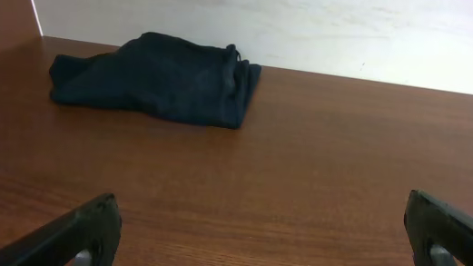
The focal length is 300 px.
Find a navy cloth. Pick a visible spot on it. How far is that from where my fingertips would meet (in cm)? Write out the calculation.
Where the fingertips would meet: at (262, 207), depth ≈ 9.5 cm
Navy cloth: at (178, 80), depth ≈ 45.3 cm
Ahead = object depth - fingertip depth = 45.3 - 9.5 = 35.8 cm
Right of the fingertips ≈ -13.3 cm
Down from the fingertips ≈ -6.9 cm
Total distance = √(ahead² + right² + down²) = √(35.8² + (-13.3)² + (-6.9)²) = 38.8 cm
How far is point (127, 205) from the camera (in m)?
0.293
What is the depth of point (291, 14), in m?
0.577
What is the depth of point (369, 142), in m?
0.432
